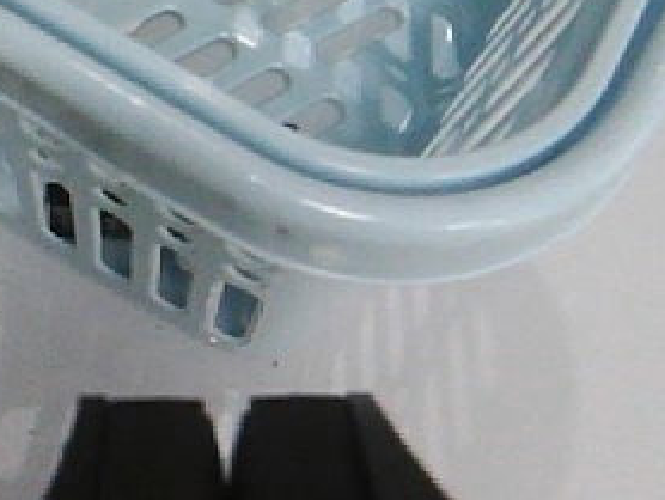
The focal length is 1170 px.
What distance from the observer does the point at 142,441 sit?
0.10 meters

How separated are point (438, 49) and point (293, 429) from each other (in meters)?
0.34

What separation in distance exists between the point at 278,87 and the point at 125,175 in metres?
0.21

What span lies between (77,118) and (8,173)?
14.2 cm

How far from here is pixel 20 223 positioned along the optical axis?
1.188 feet

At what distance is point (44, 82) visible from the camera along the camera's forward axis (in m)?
0.20

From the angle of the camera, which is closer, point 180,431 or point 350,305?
point 180,431

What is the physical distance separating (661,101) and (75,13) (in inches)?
4.13

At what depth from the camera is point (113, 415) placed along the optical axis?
0.358 feet

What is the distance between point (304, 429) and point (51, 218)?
0.819ft

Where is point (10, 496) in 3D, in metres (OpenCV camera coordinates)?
(-0.095, 0.073, 0.348)

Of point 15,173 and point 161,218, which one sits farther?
point 15,173

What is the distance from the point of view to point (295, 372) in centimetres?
38.0

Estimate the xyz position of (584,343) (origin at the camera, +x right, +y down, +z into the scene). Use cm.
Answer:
(8.2, 3.0, 40.5)

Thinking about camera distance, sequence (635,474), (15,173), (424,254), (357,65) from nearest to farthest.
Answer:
(424,254) → (15,173) → (635,474) → (357,65)

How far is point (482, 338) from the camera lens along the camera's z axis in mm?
398

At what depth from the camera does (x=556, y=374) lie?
0.40 m

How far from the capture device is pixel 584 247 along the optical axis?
419 millimetres

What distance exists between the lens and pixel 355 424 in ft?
0.35

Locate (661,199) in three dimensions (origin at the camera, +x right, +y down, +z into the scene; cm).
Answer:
(11.5, -1.8, 43.2)

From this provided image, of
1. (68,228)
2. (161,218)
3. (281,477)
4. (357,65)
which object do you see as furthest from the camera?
(357,65)

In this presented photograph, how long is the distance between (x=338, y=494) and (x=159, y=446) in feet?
0.06
